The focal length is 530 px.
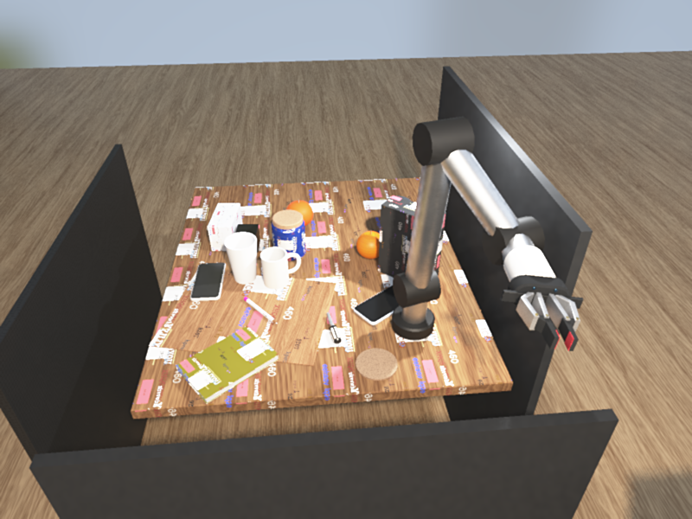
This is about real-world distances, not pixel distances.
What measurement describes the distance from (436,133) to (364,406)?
1.201m

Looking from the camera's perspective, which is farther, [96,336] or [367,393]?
[96,336]

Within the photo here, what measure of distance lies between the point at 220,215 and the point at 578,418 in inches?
41.82

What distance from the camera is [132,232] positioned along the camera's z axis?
1.753 m

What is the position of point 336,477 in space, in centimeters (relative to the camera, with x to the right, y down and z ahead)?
(-1.3, 31.2, 76.1)

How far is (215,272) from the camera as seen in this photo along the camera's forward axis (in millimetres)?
1393

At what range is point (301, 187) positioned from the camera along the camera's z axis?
5.884 feet

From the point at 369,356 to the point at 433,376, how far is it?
0.143 metres

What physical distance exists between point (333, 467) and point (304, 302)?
1.957ft

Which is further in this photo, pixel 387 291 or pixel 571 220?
pixel 387 291

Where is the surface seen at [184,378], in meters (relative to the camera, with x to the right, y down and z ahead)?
(-0.336, 0.248, 1.107)

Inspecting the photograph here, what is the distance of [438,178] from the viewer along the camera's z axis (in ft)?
3.106

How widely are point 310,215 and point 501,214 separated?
73.6cm

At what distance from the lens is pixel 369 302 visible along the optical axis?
129.6 centimetres

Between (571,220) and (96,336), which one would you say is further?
(96,336)

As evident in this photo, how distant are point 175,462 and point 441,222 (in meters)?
0.622

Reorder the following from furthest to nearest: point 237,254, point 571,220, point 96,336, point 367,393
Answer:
point 96,336 > point 237,254 > point 367,393 > point 571,220

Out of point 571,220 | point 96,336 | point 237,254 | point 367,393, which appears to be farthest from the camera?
point 96,336

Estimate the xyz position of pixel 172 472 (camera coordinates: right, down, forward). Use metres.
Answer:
(-0.235, 0.289, 0.719)

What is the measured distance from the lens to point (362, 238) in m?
1.423

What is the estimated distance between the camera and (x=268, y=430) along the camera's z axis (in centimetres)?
176.3

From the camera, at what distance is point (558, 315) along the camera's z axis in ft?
2.556

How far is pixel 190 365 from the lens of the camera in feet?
3.672
